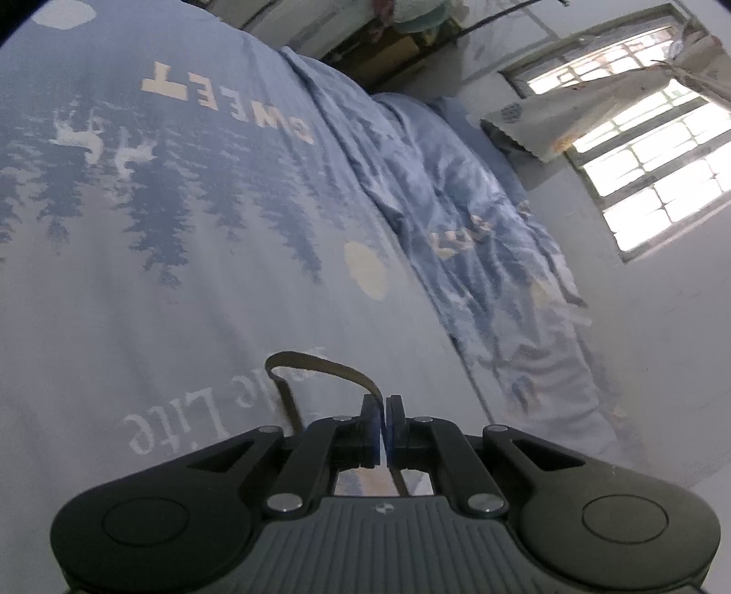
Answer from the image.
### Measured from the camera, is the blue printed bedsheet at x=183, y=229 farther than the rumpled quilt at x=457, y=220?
no

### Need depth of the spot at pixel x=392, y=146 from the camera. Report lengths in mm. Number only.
725

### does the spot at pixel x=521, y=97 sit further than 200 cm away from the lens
no

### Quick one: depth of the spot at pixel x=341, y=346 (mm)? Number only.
307

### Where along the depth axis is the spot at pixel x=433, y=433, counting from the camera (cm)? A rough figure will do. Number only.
9

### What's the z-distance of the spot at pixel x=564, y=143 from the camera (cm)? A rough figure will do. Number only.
102

